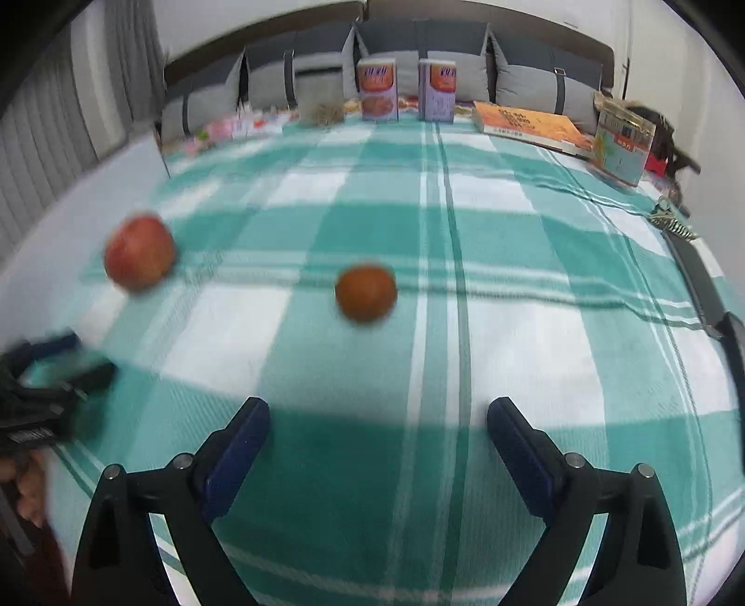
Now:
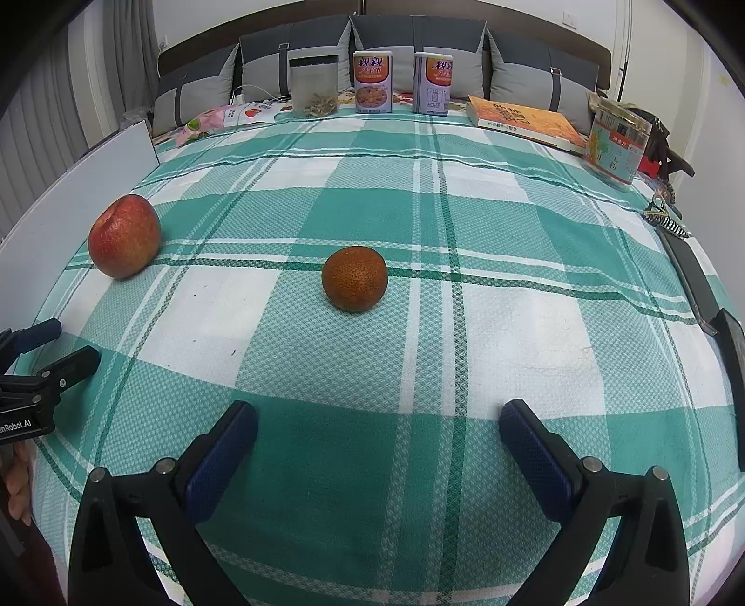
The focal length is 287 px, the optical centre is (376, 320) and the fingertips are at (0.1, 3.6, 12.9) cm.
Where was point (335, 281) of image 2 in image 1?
[346, 296]
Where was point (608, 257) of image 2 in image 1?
[612, 265]
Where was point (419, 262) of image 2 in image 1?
[426, 275]
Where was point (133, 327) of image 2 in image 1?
[151, 340]
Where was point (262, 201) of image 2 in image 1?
[273, 216]
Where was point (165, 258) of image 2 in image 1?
[179, 274]
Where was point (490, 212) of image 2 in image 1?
[495, 223]
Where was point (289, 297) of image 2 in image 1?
[303, 312]
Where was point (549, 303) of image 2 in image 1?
[552, 314]
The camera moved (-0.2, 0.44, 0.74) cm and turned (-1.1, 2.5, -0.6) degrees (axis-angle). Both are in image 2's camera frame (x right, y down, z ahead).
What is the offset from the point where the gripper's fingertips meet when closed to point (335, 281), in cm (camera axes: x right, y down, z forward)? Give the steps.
In image 1: (346, 296)
Lens distortion: small
Without the rotation = (346, 296) rotated by (1.1, -2.5, 0.6) degrees = (333, 290)
Parallax in y = 290 - 281 = 9 px, too small to triangulate
Estimated depth ~ 12.7 cm
Right of the camera = (x - centre x) * depth / focal length = (335 - 376) * 12.7 / 287 = -1.8 cm
Down from the camera = (y - centre y) * depth / focal length = (281 - 320) * 12.7 / 287 = -1.7 cm
Offset = (right, down, depth) - fingertips = (-1.8, -1.7, 12.7) - (0.1, 3.6, 12.9) = (-1.9, -5.3, -0.2) cm
Would closing now pinch that exact spot? no
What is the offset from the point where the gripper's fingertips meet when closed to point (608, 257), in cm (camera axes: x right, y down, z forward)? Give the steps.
In image 1: (612, 265)
Lens distortion: too large to triangulate
Estimated depth ~ 17.1 cm
Right of the camera ~ 18.7 cm
Down from the camera ~ -5.1 cm
Offset = (right, down, depth) - fingertips = (18.7, -5.1, 17.1) - (0.1, 3.6, 12.9) = (18.6, -8.7, 4.2) cm
Would closing now pinch that exact spot? no
